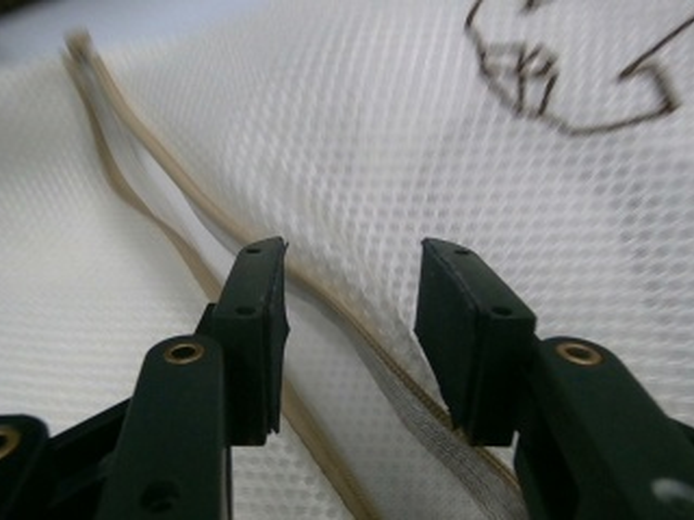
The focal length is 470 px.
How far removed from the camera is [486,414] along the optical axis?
0.080m

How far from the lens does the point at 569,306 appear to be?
13.2cm

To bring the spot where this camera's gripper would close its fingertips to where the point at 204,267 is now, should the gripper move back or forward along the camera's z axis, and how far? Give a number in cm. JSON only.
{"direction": "forward", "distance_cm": 5.4}

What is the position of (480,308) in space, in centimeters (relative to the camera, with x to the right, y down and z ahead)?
(2.1, 0.8, 7.7)

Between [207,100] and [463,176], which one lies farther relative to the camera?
[207,100]

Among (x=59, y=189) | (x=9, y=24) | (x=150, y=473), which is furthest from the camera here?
(x=9, y=24)

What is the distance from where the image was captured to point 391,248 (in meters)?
0.149

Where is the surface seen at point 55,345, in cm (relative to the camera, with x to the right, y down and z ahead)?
(-10.2, 3.0, 15.7)

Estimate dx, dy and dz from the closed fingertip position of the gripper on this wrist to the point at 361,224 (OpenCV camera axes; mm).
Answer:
(4, -18, 42)

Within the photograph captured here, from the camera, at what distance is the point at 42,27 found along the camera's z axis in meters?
0.259

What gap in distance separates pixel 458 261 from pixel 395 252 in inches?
2.15

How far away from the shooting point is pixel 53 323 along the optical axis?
0.529 ft

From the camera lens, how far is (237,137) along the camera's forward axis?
0.176m

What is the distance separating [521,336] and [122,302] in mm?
142

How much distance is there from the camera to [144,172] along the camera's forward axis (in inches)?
7.27

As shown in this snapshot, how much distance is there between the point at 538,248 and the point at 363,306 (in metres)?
0.055

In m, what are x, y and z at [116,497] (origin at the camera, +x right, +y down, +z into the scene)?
(-0.023, 0.023, 0.044)

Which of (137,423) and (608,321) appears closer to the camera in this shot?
(137,423)

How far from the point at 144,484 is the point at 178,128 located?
166 mm

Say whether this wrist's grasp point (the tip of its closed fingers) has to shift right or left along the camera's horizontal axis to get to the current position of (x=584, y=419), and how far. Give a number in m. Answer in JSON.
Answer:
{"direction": "right", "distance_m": 0.028}

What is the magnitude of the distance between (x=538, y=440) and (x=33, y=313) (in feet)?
0.558

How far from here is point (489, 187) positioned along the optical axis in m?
0.160

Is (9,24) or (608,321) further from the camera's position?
(9,24)

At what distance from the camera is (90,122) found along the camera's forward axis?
19.7 centimetres

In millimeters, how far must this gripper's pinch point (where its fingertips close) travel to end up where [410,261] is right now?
40

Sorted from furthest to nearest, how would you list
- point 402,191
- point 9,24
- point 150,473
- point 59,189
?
point 9,24
point 59,189
point 402,191
point 150,473

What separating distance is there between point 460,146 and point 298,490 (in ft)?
0.396
